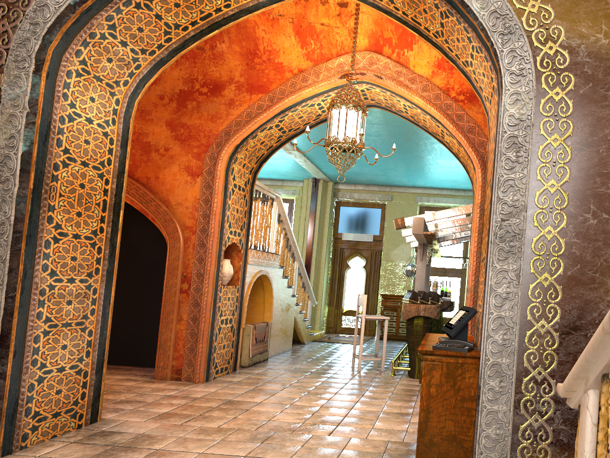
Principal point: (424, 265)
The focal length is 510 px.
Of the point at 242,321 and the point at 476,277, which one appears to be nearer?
the point at 476,277

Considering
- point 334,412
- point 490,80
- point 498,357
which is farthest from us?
point 334,412

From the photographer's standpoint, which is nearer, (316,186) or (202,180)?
(202,180)

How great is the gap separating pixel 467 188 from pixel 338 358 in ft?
21.6

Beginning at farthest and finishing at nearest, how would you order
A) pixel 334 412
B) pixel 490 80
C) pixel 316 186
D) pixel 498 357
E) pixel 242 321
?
pixel 316 186, pixel 242 321, pixel 334 412, pixel 490 80, pixel 498 357

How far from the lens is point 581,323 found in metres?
3.69

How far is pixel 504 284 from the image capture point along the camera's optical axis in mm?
3628

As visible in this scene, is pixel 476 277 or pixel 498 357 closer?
pixel 498 357

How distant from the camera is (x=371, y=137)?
33.3 ft

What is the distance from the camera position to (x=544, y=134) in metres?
3.77

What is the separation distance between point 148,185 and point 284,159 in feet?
18.0

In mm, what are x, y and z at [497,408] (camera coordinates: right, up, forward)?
(509, -1010, 3577)

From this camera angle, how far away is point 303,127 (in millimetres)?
8117

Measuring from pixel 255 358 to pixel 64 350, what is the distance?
4441 mm

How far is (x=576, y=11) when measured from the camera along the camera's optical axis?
3811 mm

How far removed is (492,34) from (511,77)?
0.36 m

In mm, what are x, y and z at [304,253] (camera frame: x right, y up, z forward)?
(-3481, 330, 14378)

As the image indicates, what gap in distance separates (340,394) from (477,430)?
3557 millimetres

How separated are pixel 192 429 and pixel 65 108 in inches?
121

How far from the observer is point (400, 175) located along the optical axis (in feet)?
44.1

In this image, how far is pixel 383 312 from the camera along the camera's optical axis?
46.5 ft

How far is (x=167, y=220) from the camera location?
712cm

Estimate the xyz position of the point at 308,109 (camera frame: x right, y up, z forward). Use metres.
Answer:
(-1.82, 2.33, 7.60)
